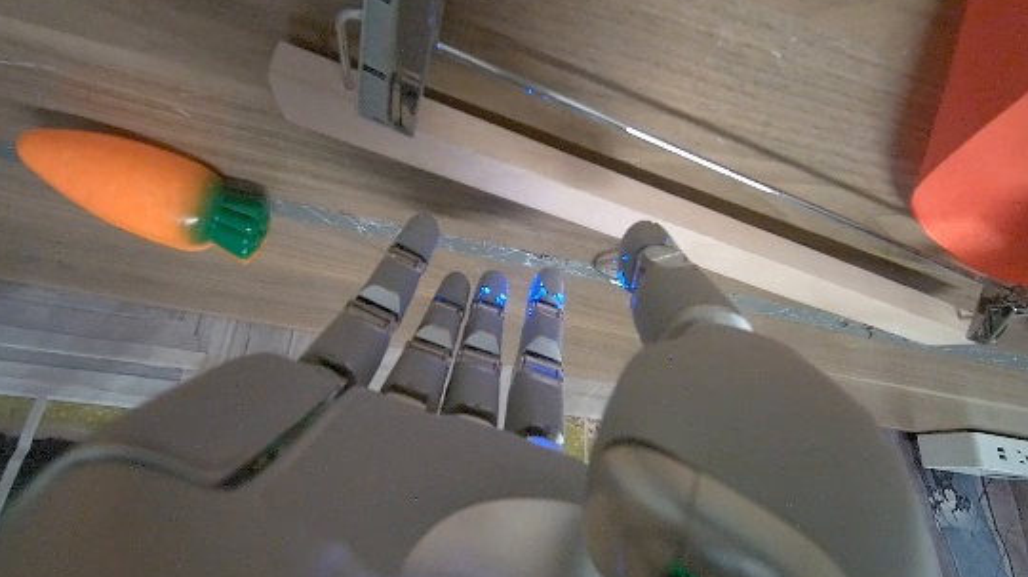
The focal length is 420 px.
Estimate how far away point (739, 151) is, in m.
0.163
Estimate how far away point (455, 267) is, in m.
0.278
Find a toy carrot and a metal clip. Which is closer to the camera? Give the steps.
Toy carrot: pixel (139, 191), depth ~ 18.4 cm
Metal clip: pixel (393, 42), depth ~ 10.6 cm
Compare the depths: 10.6 < 18.4
Closer: metal clip
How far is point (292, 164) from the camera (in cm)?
19.9
